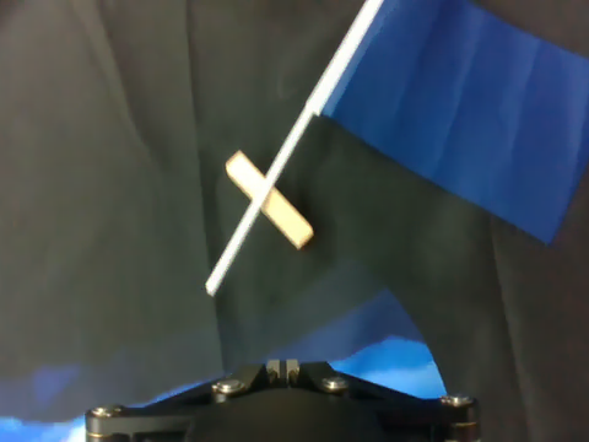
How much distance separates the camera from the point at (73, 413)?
384 mm
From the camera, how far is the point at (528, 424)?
391 mm
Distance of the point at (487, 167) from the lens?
409 mm
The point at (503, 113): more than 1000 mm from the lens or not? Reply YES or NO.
NO
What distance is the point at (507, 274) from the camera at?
402 mm
